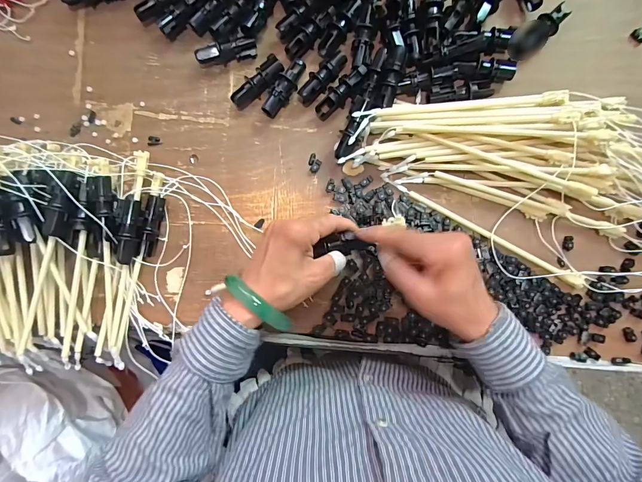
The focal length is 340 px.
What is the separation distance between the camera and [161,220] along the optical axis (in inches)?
14.68

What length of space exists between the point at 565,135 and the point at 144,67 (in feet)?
1.490

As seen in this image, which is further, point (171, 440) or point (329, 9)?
point (329, 9)

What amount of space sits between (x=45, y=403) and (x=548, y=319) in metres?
0.668

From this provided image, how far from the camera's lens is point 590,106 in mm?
344

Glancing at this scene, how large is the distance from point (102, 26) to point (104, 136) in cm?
12.8

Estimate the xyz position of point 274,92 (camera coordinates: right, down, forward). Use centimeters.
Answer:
(-4.9, -15.7, 36.3)

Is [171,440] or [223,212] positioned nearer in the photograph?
[171,440]

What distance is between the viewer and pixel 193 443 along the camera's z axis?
10.96 inches

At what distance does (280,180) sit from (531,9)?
1.080 ft

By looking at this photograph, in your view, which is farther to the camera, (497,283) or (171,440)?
(497,283)

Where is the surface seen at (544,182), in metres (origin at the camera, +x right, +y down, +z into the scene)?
(0.227, -0.060, 0.349)

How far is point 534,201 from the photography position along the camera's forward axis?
363mm

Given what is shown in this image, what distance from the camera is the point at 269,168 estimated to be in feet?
1.265

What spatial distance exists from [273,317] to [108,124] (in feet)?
0.991

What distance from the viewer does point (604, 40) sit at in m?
0.372

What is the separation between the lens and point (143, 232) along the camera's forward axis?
36.6 centimetres

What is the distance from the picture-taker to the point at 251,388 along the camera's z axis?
1.355 ft

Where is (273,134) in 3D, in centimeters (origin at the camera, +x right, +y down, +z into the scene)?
(-5.4, -12.0, 38.7)

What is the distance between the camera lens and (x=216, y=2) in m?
0.370

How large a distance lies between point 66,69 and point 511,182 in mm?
517
